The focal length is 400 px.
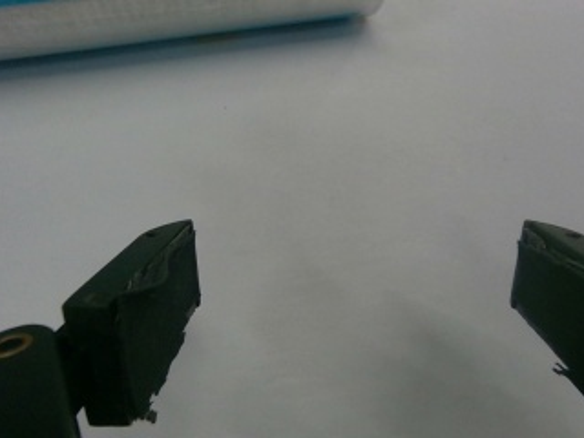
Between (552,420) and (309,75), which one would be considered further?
(309,75)

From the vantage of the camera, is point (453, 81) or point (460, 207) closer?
point (460, 207)

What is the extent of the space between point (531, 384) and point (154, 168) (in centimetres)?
14.6

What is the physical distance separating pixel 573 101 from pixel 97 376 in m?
0.207

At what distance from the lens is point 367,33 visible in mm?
193

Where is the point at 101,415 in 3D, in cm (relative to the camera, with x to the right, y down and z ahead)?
(-3.2, 3.3, 6.9)

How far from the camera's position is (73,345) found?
6.6cm

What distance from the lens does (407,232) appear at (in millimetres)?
138

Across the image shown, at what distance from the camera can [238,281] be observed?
0.427 feet

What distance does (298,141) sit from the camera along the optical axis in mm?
159

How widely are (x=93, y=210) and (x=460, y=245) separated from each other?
12.9cm

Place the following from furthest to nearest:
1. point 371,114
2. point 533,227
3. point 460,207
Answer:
1. point 371,114
2. point 460,207
3. point 533,227

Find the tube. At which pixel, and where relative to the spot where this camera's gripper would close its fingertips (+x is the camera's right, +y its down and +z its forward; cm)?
(117, 22), offset (-8.8, -8.7, 5.6)

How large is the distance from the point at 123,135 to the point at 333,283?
10.1cm

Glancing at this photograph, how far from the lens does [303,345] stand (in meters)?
0.120

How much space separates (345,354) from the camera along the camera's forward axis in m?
0.118

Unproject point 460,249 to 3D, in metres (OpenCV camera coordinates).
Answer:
(0.059, 0.011, 0.134)

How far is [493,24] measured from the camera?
198mm
